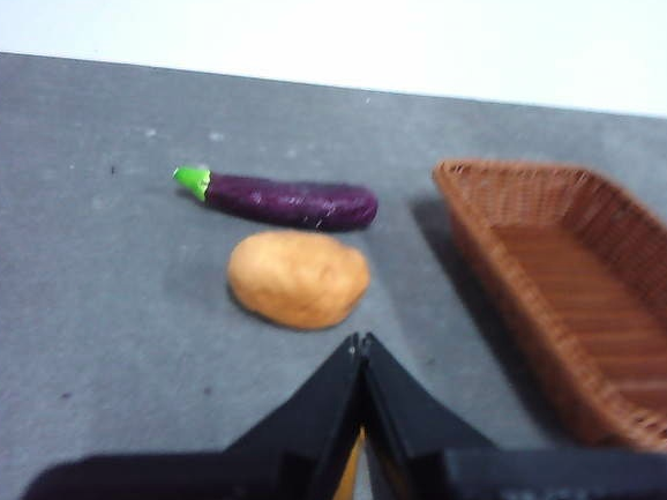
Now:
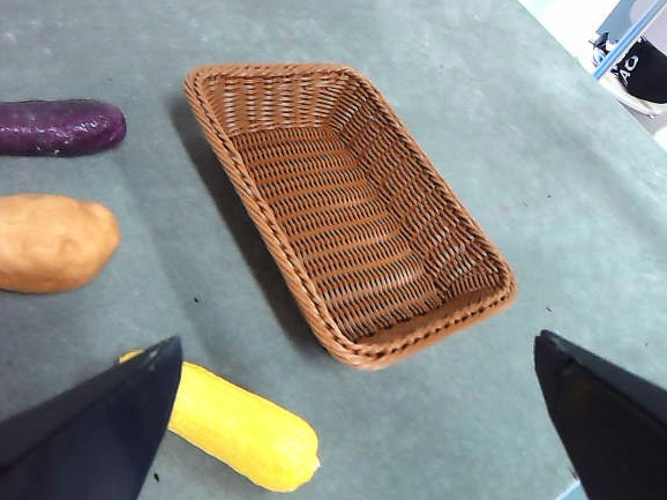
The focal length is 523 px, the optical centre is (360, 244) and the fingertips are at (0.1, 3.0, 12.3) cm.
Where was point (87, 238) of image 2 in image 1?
[343, 270]
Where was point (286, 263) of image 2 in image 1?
[540, 318]
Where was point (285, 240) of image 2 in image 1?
[539, 293]
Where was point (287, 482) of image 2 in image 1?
out of view
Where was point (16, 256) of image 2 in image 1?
[284, 274]
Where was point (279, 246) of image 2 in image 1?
[531, 300]
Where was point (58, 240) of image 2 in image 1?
[320, 266]
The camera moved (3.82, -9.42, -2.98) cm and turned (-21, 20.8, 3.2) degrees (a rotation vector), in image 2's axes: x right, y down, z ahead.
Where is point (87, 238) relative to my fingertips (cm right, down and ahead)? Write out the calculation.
In image 1: (343, 270)
Lens distortion: small
Without the rotation = (343, 270) rotated by (21, -20.8, -3.2) degrees = (129, 71)
Parallax in y = 71 - 238 = -167 px
Pixels from centre = 71 - 244 = -173 px
Depth = (focal length · move down - pixels from centre · move ahead) / parallax = (523 · (-9.42) - (-173) · (-2.98)) / (-167) = (-4926.66 - 515.54) / (-167) = -5442.2 / (-167) = 32.6 cm
Right of the camera = (x - centre x) · depth / focal length = (87 - 360) · 32.6 / 523 = -17.0 cm
Down from the camera = (y - centre y) · depth / focal length = (238 - 244) · 32.6 / 523 = -0.4 cm
From the fingertips = (right, down, depth) - fingertips = (-17.0, -0.4, 32.6) - (0.1, 3.0, 12.3) = (-17.1, -3.4, 20.3) cm
Between the fingers? no
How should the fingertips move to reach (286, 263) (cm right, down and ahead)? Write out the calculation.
In image 1: (540, 318)
Lens distortion: small
Without the rotation = (540, 318) rotated by (21, -20.8, -3.2) degrees = (341, 118)
Parallax in y = 118 - 263 = -145 px
Pixels from centre = 118 - 244 = -126 px
Depth = (focal length · move down - pixels from centre · move ahead) / parallax = (523 · (-9.42) - (-126) · (-2.98)) / (-145) = (-4926.66 - 375.48) / (-145) = -5302.14 / (-145) = 36.6 cm
Right of the camera = (x - centre x) · depth / focal length = (286 - 360) · 36.6 / 523 = -5.2 cm
Down from the camera = (y - centre y) · depth / focal length = (263 - 244) · 36.6 / 523 = 1.3 cm
From the fingertips = (right, down, depth) - fingertips = (-5.2, 1.3, 36.6) - (0.1, 3.0, 12.3) = (-5.3, -1.7, 24.3) cm
Between the fingers? no
